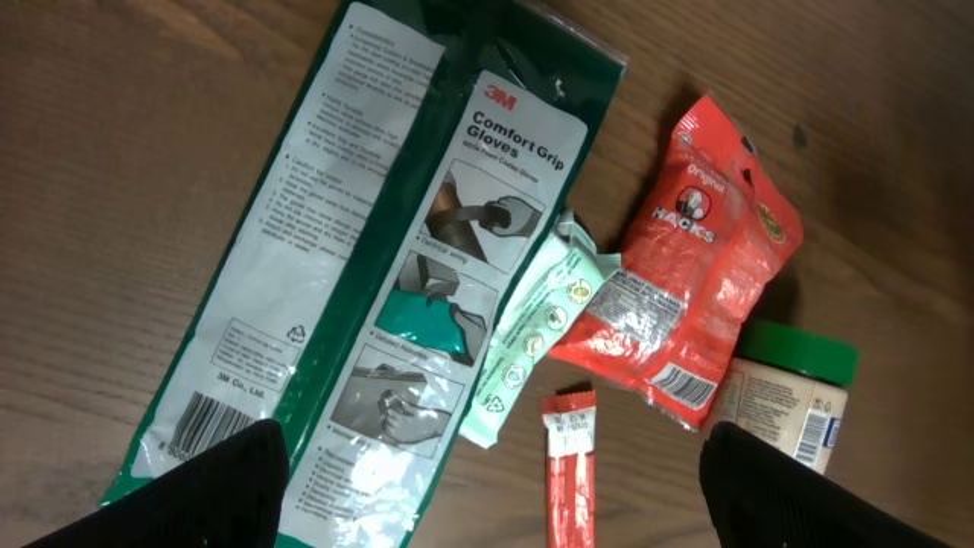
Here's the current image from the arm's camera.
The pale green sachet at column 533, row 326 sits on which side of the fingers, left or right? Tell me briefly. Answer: Pretty sure it's right.
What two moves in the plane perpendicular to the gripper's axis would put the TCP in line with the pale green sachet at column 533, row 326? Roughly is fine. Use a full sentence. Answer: The gripper should go 2 cm to the right and 6 cm down.
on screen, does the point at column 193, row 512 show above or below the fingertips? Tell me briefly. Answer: In the photo, the point at column 193, row 512 is below the fingertips.
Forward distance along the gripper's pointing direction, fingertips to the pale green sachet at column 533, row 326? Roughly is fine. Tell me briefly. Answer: Approximately 15 cm.
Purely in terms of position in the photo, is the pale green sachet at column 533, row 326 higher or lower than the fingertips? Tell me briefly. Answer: The pale green sachet at column 533, row 326 is higher in the photo.
